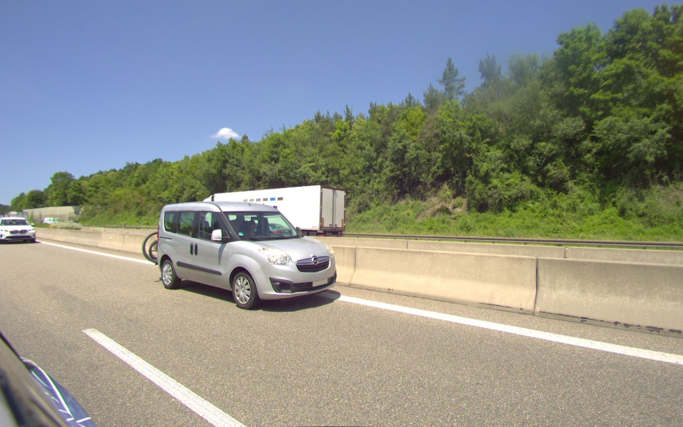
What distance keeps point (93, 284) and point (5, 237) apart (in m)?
20.8

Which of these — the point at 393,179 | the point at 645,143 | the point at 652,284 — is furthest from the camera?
the point at 393,179

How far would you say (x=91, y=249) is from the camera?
18.8 meters

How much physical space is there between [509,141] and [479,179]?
4.47 metres

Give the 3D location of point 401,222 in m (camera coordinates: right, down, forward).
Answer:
(6.69, 0.99, 36.44)

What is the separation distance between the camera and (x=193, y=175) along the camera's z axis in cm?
7100

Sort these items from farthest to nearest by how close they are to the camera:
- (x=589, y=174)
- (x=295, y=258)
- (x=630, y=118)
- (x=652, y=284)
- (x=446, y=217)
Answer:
(x=446, y=217) → (x=589, y=174) → (x=630, y=118) → (x=295, y=258) → (x=652, y=284)

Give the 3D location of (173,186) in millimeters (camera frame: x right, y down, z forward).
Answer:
(-34855, -5355, 75862)

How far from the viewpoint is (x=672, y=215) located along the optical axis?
2270cm

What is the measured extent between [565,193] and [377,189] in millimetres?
18991

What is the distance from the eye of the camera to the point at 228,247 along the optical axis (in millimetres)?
5990

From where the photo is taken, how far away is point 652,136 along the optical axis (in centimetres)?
2765

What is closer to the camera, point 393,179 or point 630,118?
point 630,118

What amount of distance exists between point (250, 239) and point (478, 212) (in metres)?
30.8

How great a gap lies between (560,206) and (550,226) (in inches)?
143

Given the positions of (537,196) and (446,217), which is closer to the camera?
(537,196)

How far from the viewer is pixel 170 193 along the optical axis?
75.4 metres

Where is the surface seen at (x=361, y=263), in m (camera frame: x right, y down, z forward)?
(0.54, 1.05, 7.50)

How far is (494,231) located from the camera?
27.9m

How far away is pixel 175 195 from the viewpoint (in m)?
71.7

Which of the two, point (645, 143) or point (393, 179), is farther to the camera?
point (393, 179)

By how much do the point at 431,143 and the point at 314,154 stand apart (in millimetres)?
17178

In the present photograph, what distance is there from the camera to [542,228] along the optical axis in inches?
1104
